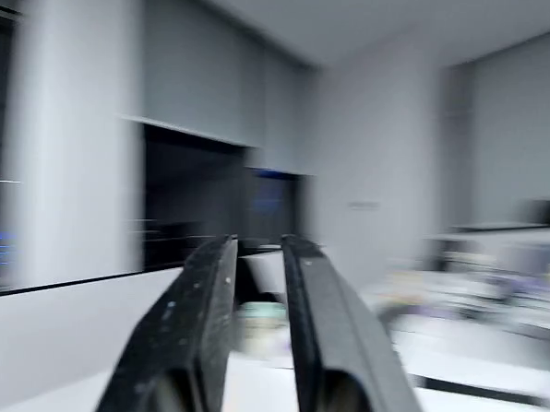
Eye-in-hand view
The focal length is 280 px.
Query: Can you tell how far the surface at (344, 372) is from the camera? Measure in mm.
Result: 58 millimetres
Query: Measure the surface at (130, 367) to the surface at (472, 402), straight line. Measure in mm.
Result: 693 millimetres
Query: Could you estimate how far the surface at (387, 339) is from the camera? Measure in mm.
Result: 65 millimetres
